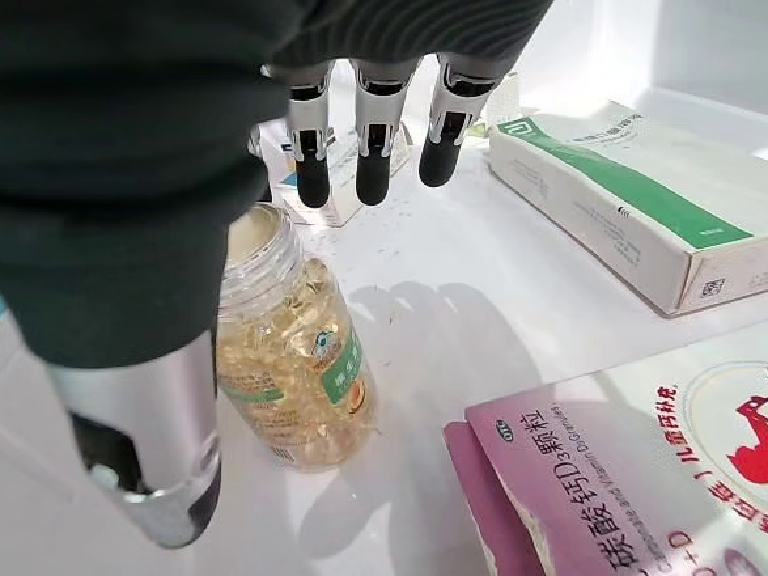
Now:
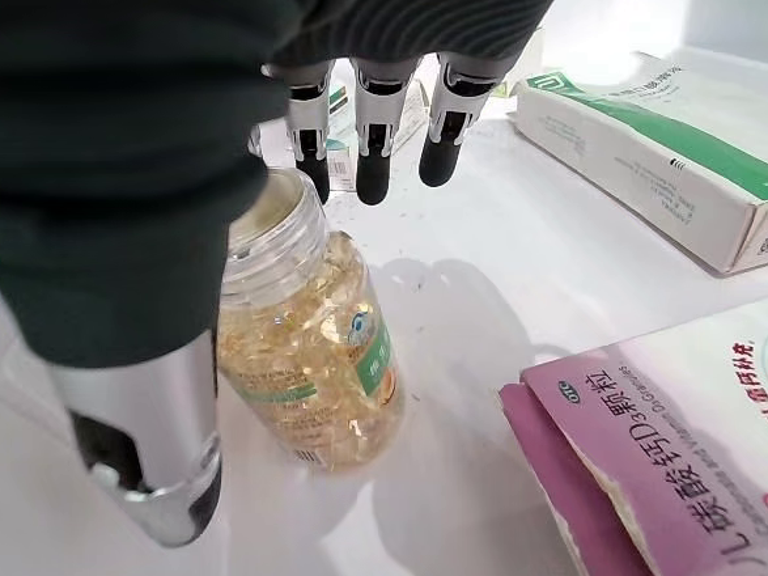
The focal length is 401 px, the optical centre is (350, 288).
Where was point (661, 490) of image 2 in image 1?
[575, 527]
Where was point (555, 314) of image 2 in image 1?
[512, 351]
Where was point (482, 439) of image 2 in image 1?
[434, 473]
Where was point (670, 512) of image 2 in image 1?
[581, 548]
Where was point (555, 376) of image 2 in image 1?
[494, 415]
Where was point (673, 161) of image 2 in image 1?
[620, 209]
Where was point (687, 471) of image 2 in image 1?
[601, 510]
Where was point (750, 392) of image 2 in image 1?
[668, 434]
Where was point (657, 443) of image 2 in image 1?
[577, 481]
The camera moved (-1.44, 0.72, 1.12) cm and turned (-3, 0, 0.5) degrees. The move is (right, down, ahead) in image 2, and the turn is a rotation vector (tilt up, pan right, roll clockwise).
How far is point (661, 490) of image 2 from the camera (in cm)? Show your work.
Same point in image 1: (575, 527)
Lens distortion: small
With the camera's turn undone = (575, 527) rotated by (3, 0, -0.5) degrees = (570, 497)
Parallax in x = 570 - 661 = -91 px
Pixels from centre = 570 - 350 = 220 px
Depth = (focal length * move right - pixels from centre * move ahead) / parallax = (401 * (-1.44) - 220 * 1.12) / (-91) = (-577.44 - 246.4) / (-91) = -823.84 / (-91) = 9.1 cm
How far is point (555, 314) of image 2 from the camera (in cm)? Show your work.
Same point in image 1: (512, 351)
Lens distortion: small
With the camera's turn undone = (512, 351) rotated by (3, 0, -0.5) degrees = (511, 328)
Parallax in x = 511 - 555 = -44 px
Pixels from centre = 511 - 350 = 161 px
Depth = (focal length * move right - pixels from centre * move ahead) / parallax = (401 * (-1.44) - 161 * 1.12) / (-44) = (-577.44 - 180.32) / (-44) = -757.76 / (-44) = 17.2 cm
